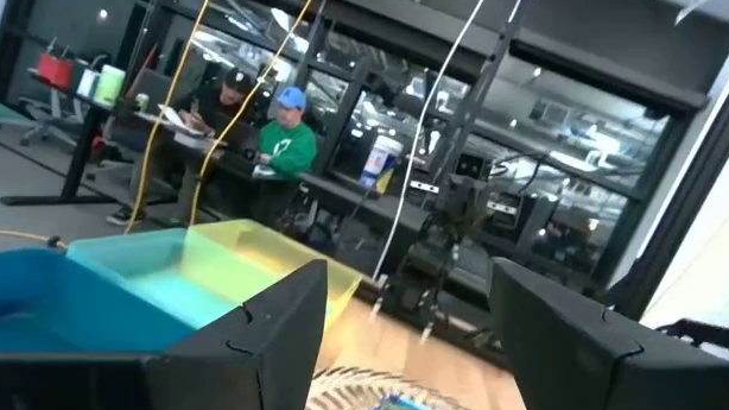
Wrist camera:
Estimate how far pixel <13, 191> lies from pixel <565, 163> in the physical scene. 4.31 m
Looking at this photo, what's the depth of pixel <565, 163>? 3.52 m
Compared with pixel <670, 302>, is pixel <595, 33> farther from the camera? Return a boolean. true
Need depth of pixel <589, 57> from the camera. 3.14 m
